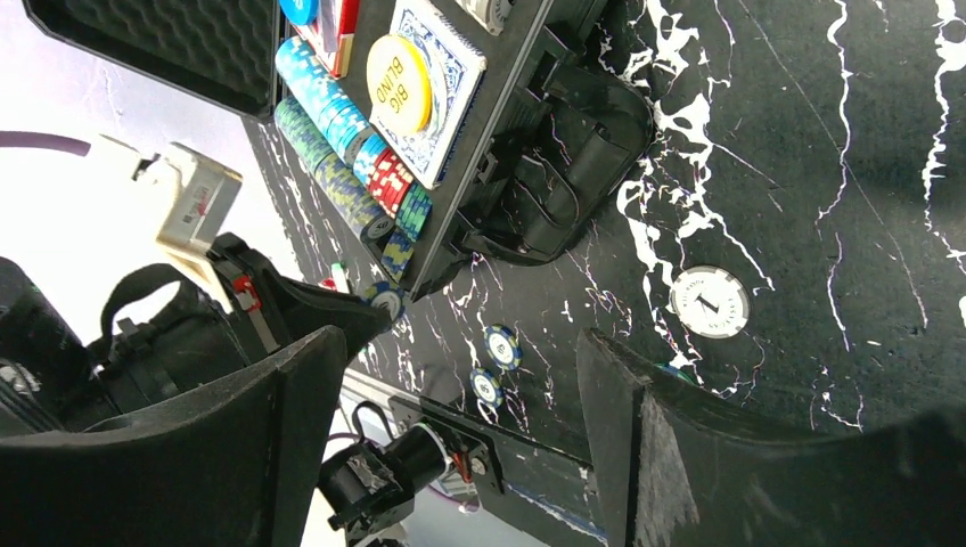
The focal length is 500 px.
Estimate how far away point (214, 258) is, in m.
0.253
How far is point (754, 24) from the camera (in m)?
0.196
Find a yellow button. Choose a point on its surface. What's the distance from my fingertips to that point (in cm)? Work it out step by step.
Where the fingertips would meet: pixel (457, 337), depth: about 14.9 cm
Yellow button: pixel (396, 73), depth: about 25.3 cm
Ahead = object depth - fingertip depth = 25.3 - 14.9 = 10.4 cm
Right of the fingertips: about -3.7 cm
Down from the fingertips: about -12.3 cm
Straight-line distance = sqrt(ahead^2 + right^2 + down^2) = sqrt(10.4^2 + (-3.7)^2 + (-12.3)^2) = 16.5 cm
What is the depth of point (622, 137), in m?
0.235
